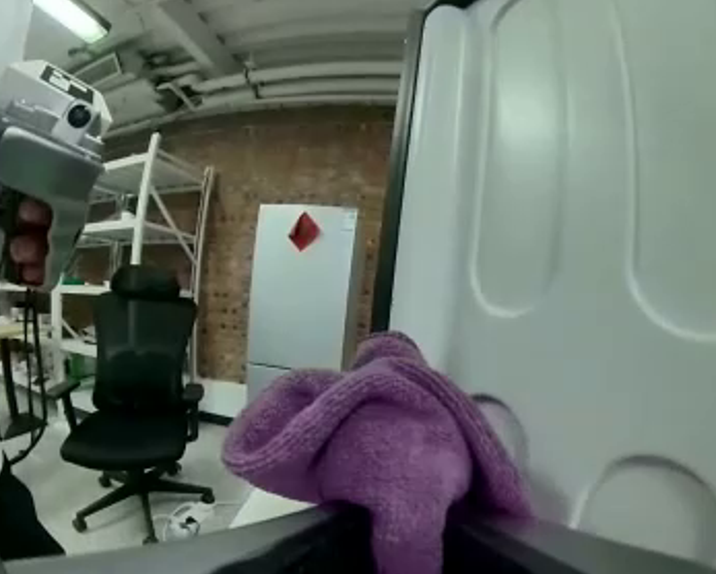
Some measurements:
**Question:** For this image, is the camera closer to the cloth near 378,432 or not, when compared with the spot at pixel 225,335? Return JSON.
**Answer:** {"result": true}

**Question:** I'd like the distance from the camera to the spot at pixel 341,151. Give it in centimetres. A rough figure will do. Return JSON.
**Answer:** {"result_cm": 214}

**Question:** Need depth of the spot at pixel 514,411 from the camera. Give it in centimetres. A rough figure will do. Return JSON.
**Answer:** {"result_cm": 9}

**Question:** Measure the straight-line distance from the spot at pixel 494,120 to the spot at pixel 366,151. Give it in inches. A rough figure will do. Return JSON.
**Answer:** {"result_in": 85}

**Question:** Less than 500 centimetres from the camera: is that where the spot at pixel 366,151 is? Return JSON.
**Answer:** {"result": true}

